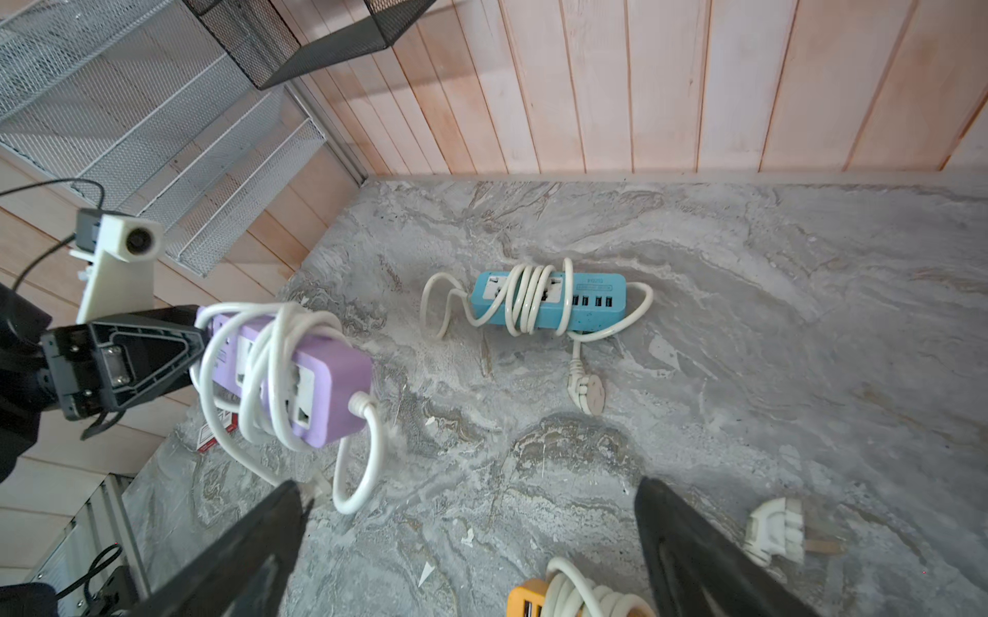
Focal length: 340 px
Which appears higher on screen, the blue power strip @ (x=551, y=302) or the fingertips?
the blue power strip @ (x=551, y=302)

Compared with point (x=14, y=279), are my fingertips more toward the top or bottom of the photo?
bottom

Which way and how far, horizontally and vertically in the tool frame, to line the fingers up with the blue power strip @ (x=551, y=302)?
7.7cm right, then 6.9cm down

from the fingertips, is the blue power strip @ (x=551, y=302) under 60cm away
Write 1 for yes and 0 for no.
1

